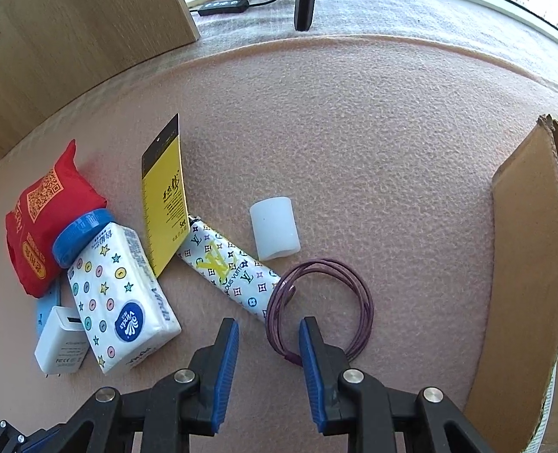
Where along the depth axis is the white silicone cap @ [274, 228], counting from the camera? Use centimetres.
13.0 cm.

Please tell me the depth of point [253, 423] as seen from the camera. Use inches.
4.3 in.

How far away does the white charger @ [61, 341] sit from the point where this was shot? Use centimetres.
11.3 cm.

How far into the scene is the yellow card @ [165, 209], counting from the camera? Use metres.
0.141 m.

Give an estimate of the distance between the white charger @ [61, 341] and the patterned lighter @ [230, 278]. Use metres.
0.122 m.

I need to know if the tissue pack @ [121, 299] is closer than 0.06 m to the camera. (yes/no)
No.

